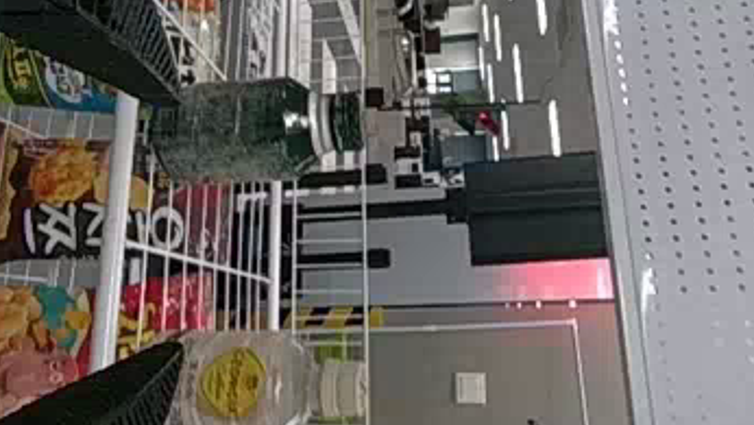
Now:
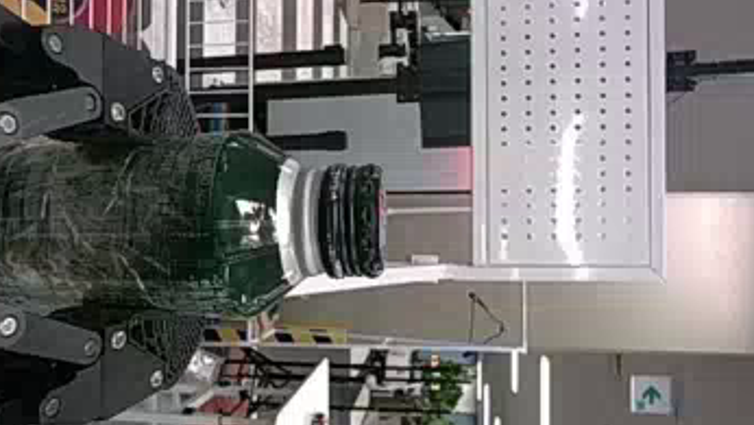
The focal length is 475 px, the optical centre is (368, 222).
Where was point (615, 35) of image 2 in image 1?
out of view
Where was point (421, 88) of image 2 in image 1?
[472, 208]
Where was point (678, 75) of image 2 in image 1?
hidden
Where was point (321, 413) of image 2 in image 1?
out of view
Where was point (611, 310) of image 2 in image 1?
out of view
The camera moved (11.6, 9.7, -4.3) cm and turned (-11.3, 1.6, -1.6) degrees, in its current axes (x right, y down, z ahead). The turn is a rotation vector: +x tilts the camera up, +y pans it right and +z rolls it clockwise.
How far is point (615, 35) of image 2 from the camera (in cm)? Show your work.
Same point in image 1: out of view, so can't triangulate
Depth ≈ 48.5 cm
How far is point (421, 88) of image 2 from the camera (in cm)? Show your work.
Same point in image 1: (472, 208)
Lens distortion: small
With the camera's turn undone = (472, 208) rotated by (11.3, -1.6, 1.6) degrees = (462, 116)
Parallax in x = 462 − 421 = 41 px
Pixels from centre = 462 − 368 = 94 px
Depth = (focal length × move right − pixels from centre × move ahead) / parallax = (475 × 11.6 − 94 × (-4.3)) / 41 = (5510 − (-404.2)) / 41 = 5914.2 / 41 = 144.2 cm
